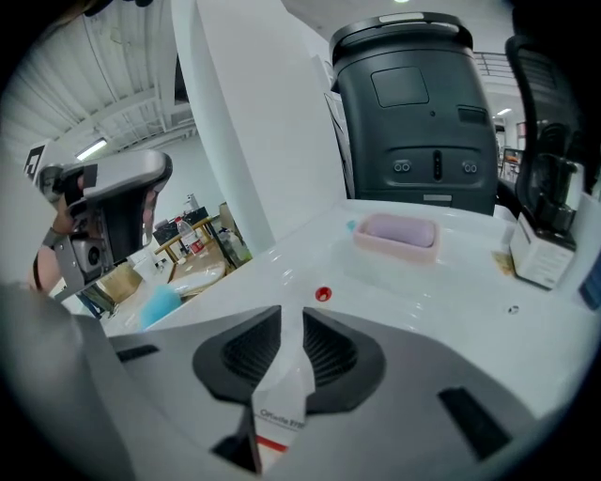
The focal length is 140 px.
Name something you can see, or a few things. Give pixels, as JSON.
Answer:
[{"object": "dark machine", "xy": [423, 123]}]

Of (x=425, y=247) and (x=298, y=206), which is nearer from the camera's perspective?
(x=425, y=247)

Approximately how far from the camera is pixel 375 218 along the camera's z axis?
0.198 meters

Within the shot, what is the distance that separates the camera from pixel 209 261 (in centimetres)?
58.0

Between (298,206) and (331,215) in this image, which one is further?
(331,215)

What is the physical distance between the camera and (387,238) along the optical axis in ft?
0.560

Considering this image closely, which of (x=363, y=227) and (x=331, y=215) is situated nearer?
(x=363, y=227)

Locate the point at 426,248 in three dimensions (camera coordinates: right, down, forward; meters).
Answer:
(0.156, 0.011, 0.131)

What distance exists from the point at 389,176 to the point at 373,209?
262mm

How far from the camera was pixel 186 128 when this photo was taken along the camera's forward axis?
2.126 metres

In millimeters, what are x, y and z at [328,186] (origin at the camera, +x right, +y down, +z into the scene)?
(75, -117, 298)

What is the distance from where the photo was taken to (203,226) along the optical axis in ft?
2.594

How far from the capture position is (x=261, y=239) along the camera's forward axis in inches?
11.53

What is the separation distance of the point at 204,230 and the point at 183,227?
0.215m

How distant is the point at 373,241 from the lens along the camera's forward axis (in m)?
0.179

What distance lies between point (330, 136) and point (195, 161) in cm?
389.4

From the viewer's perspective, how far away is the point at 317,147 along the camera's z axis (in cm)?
25.5

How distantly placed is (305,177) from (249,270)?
0.627 feet
